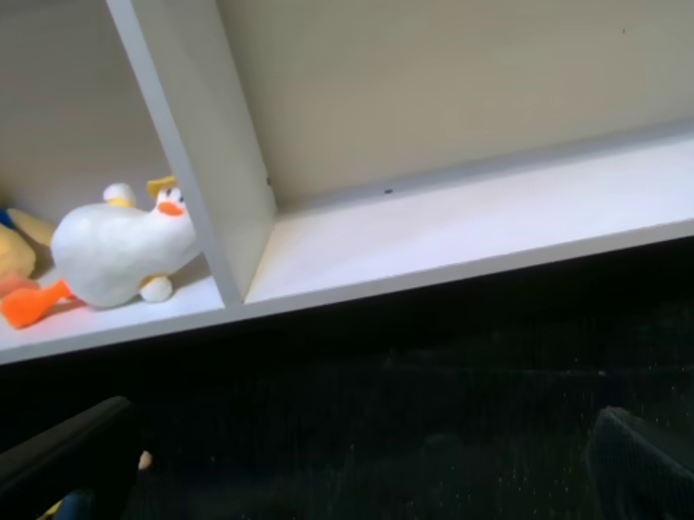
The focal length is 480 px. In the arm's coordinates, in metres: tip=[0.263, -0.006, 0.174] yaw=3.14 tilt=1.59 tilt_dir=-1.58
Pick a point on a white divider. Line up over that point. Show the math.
White divider: pixel (194, 145)
Going straight down, the gripper lands: below the image
Error right in the image ≈ -0.103 m
Error up in the image ≈ 0.211 m
Image right, in the arm's axes = (cos(yaw), sin(yaw)) = (cos(3.14), sin(3.14)) = (-1.000, 0.002)
Image up, in the arm's axes = (-sin(yaw), cos(yaw)) = (-0.002, -1.000)
Move = error right · image right + error up · image up = -0.103 · (-1.000, 0.002) + 0.211 · (-0.002, -1.000) = (0.103, -0.211) m
New position = tip + move = (0.263, -0.006) + (0.103, -0.211) = (0.366, -0.217) m
Distance to move = √(0.103² + (-0.211)²) = 0.235 m
Lined up to begin with (within 0.02 m)? 0.235 ≥ 0.02, so no
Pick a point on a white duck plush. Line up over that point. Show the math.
White duck plush: pixel (123, 252)
Going straight down, the gripper lands: below the image
Error right in the image ≈ -0.186 m
Error up in the image ≈ 0.223 m
Image right, in the arm's axes = (cos(yaw), sin(yaw)) = (cos(3.14), sin(3.14)) = (-1.000, 0.002)
Image up, in the arm's axes = (-sin(yaw), cos(yaw)) = (-0.002, -1.000)
Move = error right · image right + error up · image up = -0.186 · (-1.000, 0.002) + 0.223 · (-0.002, -1.000) = (0.186, -0.223) m
New position = tip + move = (0.263, -0.006) + (0.186, -0.223) = (0.449, -0.229) m
Distance to move = √(0.186² + (-0.223)²) = 0.290 m
Lined up to begin with (within 0.02 m)? 0.290 ≥ 0.02, so no
